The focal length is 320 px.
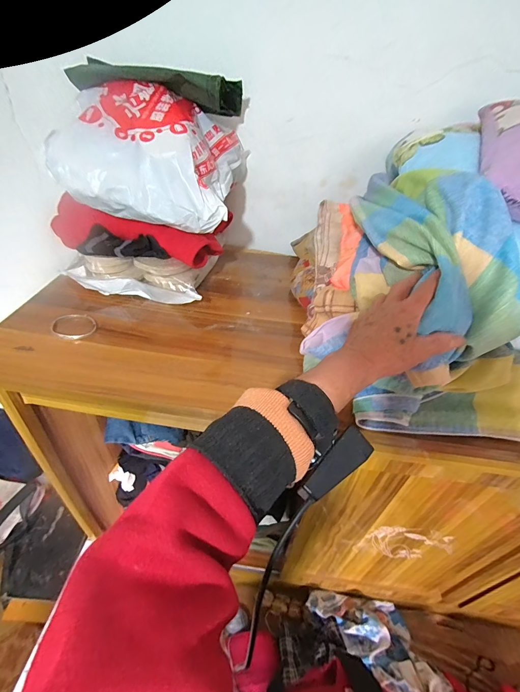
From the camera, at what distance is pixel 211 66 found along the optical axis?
0.640 m

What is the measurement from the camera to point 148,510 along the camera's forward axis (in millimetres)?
184

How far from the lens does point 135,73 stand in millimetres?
557

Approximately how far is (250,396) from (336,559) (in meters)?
1.027

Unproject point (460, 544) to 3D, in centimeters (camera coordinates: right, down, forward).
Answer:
(50.5, 50.2, 80.8)

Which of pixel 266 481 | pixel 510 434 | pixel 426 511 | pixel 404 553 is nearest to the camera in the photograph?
pixel 266 481

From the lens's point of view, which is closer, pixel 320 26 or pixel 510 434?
pixel 510 434

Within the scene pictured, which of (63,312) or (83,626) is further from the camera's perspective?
(63,312)

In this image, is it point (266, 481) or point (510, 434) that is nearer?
point (266, 481)

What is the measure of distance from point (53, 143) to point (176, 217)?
0.720 ft

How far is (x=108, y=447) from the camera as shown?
0.914 m

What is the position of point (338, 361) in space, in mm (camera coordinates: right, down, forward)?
(70, 14, 284)

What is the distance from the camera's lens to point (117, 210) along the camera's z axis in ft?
1.828

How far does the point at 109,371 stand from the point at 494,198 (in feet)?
1.764

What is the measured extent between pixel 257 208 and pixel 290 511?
0.891 metres

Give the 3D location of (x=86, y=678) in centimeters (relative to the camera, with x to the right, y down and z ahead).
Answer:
(-6.8, 13.0, 12.5)

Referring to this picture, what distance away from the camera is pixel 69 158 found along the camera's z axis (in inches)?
20.24

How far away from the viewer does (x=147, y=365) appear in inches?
19.61

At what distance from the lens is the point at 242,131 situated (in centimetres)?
70.0

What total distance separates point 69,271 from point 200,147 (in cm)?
33.2

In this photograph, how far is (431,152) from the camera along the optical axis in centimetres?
48.4

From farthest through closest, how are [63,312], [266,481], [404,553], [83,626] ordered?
[404,553] > [63,312] > [266,481] > [83,626]

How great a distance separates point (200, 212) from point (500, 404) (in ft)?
1.788
